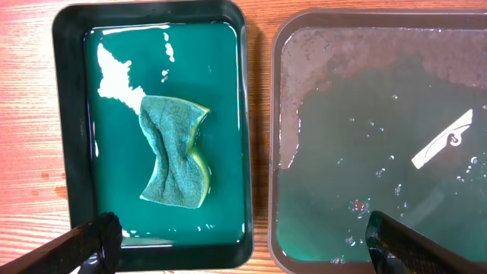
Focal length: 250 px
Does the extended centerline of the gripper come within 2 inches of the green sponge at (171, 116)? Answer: no
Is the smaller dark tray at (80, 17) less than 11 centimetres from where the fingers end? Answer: no
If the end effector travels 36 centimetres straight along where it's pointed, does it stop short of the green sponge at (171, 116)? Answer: no
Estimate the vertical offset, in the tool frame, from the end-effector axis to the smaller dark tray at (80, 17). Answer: up by 2.8 inches
